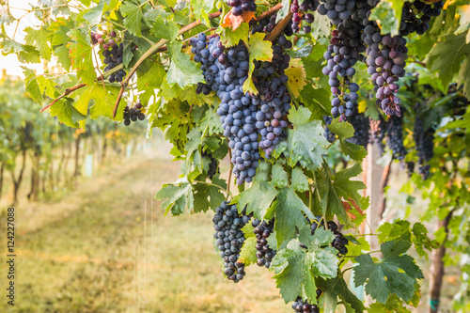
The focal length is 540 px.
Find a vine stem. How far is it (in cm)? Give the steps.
Location: (148, 54)
Endpoints: (113, 108), (219, 12)
Apparent size = √((219 − 113)² + (108 − 12)²) = 143 px
True size ≈ 25.1 cm
Distance = focal length × true size / apparent size = 540 × 25.1 / 143 = 94.8 cm
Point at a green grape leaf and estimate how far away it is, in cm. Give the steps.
Location: (388, 273)
Endpoints: (354, 278), (418, 267)
Apparent size = √((418 − 354)² + (278 − 267)²) = 65 px
True size ≈ 11.1 cm
Distance = focal length × true size / apparent size = 540 × 11.1 / 65 = 92.2 cm
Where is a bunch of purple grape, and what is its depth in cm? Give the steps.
Location: (230, 239)
Endpoints: (227, 202), (235, 282)
Apparent size = √((235 − 227)² + (282 − 202)²) = 80 px
True size ≈ 15.8 cm
Distance = focal length × true size / apparent size = 540 × 15.8 / 80 = 106.7 cm
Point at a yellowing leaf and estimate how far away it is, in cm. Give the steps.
Location: (258, 54)
Endpoints: (248, 91), (262, 33)
Apparent size = √((262 − 248)² + (91 − 33)²) = 60 px
True size ≈ 9.2 cm
Distance = focal length × true size / apparent size = 540 × 9.2 / 60 = 82.8 cm
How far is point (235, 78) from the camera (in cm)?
87.2
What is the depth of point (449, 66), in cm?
102.8
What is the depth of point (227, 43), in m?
0.831
